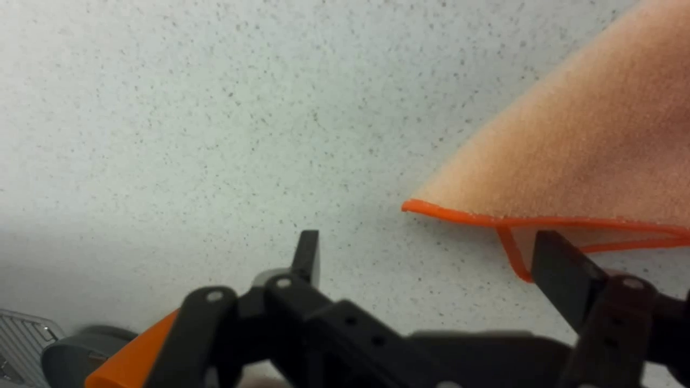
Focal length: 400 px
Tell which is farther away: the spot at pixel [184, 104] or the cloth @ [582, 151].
Farther: the spot at pixel [184, 104]
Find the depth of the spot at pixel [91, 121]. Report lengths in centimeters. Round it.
26 cm, roughly.
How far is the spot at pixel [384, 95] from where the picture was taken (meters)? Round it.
0.18 m, roughly.
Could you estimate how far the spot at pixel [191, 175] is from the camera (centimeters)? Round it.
Approximately 25 cm.
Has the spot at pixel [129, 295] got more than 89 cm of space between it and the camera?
No.
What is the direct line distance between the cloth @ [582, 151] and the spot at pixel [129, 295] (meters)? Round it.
About 0.37 m, straight-line.
